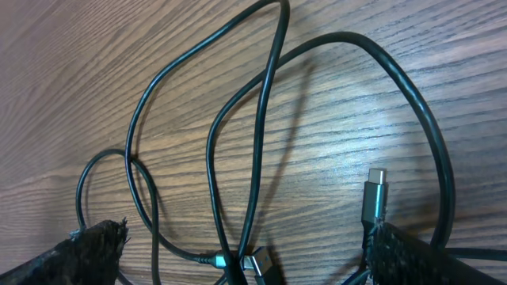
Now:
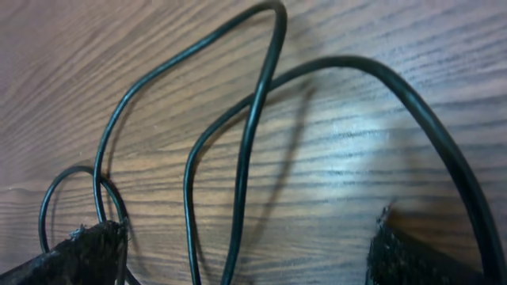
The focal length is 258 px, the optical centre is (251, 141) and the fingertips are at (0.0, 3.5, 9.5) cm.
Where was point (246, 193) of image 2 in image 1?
[262, 157]
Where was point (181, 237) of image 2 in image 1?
[205, 200]
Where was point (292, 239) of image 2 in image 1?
[301, 191]
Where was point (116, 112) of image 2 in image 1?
[142, 98]
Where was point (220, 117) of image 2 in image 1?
[235, 95]
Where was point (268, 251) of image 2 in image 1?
[281, 203]
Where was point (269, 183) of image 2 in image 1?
[280, 146]
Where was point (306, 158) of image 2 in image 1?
[310, 123]
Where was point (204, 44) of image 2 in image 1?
[219, 35]
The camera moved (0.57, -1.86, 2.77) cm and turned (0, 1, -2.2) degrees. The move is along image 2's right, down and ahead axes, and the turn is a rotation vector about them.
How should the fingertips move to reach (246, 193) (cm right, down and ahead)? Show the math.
Same point in image 1: (262, 157)
Lens distortion: small
Without the rotation = (262, 157) rotated by (0, -1, 2.2) degrees = (257, 157)
Disparity in y = 157 - 193 = -36 px
Pixels from centre = 157 - 141 = 16 px
Depth = (focal length · move down - pixels from centre · move ahead) / disparity = (258 · (-1.86) - 16 · 2.77) / (-36) = (-479.88 - 44.32) / (-36) = -524.2 / (-36) = 14.6 cm
Right of the camera = (x - centre x) · depth / focal length = (246 - 251) · 14.6 / 258 = -0.3 cm
Down from the camera = (y - centre y) · depth / focal length = (193 - 141) · 14.6 / 258 = 2.9 cm
Offset = (right, down, depth) - fingertips = (-0.3, 2.9, 14.6) - (0.0, 3.5, 9.5) = (-0.3, -0.6, 5.1) cm
Is that point where the fingertips would close? no
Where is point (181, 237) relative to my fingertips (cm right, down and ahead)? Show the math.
Same point in image 1: (205, 200)
Lens distortion: small
Without the rotation = (205, 200) rotated by (0, -1, 2.2) degrees = (198, 198)
Disparity in y = 198 - 237 = -39 px
Pixels from centre = 198 - 141 = 57 px
Depth = (focal length · move down - pixels from centre · move ahead) / disparity = (258 · (-1.86) - 57 · 2.77) / (-39) = (-479.88 - 157.89) / (-39) = -637.77 / (-39) = 16.4 cm
Right of the camera = (x - centre x) · depth / focal length = (181 - 251) · 16.4 / 258 = -4.4 cm
Down from the camera = (y - centre y) · depth / focal length = (237 - 141) · 16.4 / 258 = 6.1 cm
Offset = (right, down, depth) - fingertips = (-4.4, 6.1, 16.4) - (0.0, 3.5, 9.5) = (-4.4, 2.6, 6.9) cm
Is that point where the fingertips would close? no
